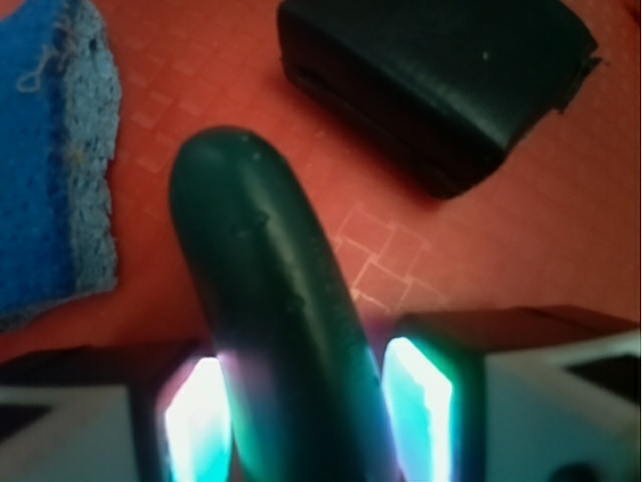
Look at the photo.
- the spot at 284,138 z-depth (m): 0.074
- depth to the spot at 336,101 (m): 0.067
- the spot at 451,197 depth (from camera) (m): 0.065
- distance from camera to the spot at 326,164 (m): 0.074
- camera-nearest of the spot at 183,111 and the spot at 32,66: spot at 32,66
